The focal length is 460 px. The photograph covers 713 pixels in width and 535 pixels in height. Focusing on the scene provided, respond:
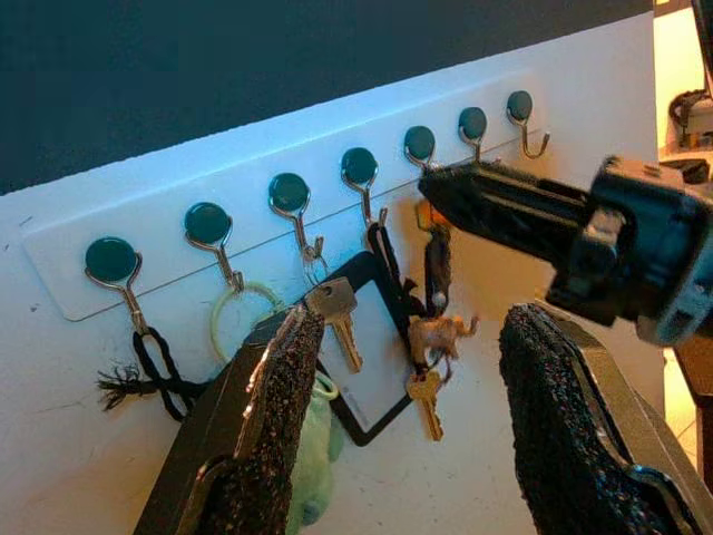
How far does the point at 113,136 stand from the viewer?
19.5cm

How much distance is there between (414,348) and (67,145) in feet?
0.665

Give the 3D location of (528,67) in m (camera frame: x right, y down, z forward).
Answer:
(0.115, -0.133, 0.301)

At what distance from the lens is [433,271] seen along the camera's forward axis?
272mm

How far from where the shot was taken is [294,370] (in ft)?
0.302

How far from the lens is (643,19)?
35.1 cm

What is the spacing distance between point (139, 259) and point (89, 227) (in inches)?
0.94

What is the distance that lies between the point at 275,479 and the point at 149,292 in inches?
6.20

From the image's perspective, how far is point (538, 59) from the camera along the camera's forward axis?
11.99 inches

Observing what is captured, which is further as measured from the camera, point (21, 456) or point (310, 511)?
point (310, 511)

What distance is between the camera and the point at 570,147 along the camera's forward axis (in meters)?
0.328

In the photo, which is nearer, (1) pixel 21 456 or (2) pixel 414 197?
(1) pixel 21 456

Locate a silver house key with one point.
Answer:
(337, 314)

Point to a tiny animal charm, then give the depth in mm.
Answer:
(429, 392), 280 mm

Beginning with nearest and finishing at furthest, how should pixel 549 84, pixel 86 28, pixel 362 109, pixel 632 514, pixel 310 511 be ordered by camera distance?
pixel 632 514 → pixel 86 28 → pixel 310 511 → pixel 362 109 → pixel 549 84

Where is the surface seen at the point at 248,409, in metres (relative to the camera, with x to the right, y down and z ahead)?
(-0.018, 0.024, 0.075)

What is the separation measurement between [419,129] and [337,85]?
0.055 m

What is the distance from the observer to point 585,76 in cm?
32.7

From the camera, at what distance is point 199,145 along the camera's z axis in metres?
0.212
